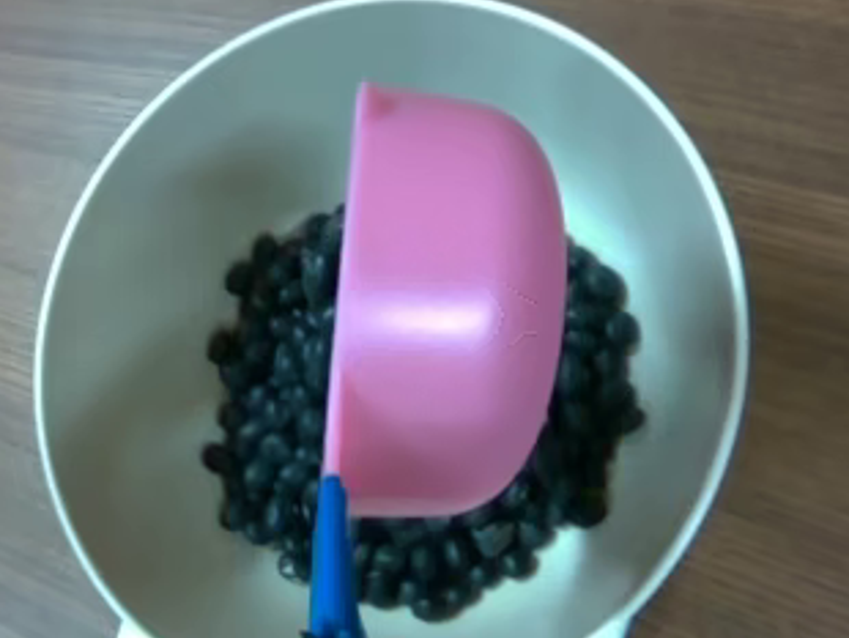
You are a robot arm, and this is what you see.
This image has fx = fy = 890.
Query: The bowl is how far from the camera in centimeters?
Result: 25.1 cm
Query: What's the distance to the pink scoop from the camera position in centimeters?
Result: 12.6 cm
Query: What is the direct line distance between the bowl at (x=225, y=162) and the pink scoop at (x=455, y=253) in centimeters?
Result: 14.1 cm
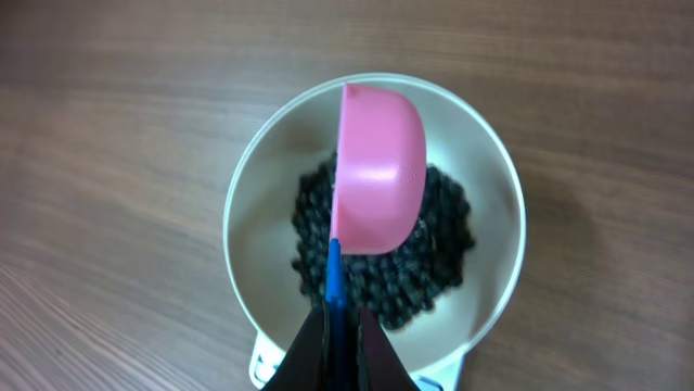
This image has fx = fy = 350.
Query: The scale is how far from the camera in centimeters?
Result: 28.0 cm
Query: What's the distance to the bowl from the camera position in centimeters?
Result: 24.2 cm
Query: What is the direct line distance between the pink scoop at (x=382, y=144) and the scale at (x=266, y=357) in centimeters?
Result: 22.6 cm
